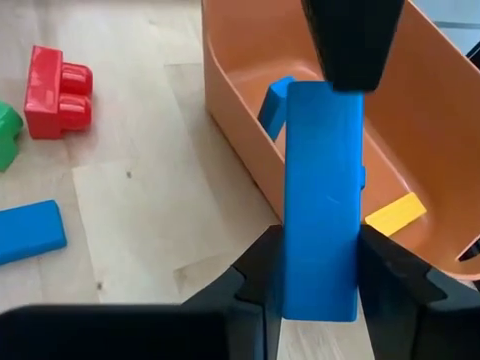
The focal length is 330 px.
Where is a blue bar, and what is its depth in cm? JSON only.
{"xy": [321, 200], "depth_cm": 10.2}
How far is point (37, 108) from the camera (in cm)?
21.7
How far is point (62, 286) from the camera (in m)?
0.200
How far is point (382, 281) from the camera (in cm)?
7.5
